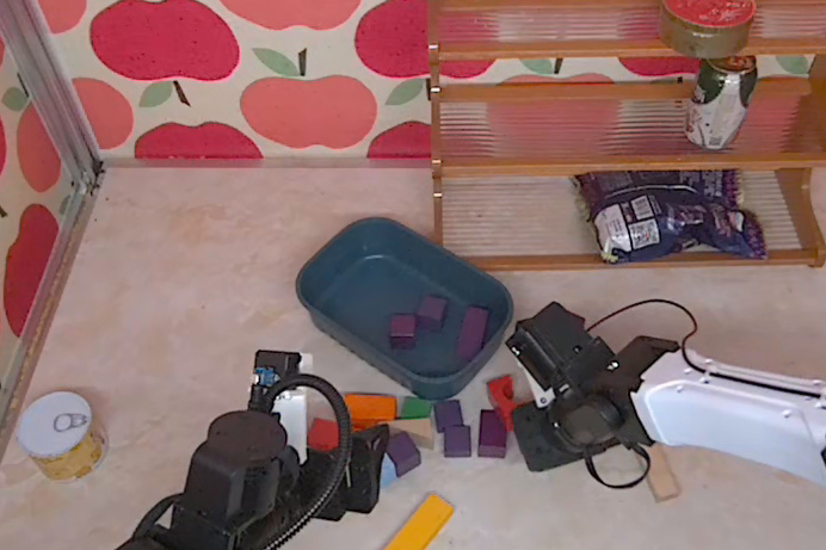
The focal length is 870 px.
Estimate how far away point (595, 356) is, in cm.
75.8
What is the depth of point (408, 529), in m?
0.897
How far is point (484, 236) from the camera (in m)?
1.154
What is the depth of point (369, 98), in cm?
119.0
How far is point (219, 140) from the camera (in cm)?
124.7
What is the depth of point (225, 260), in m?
1.130
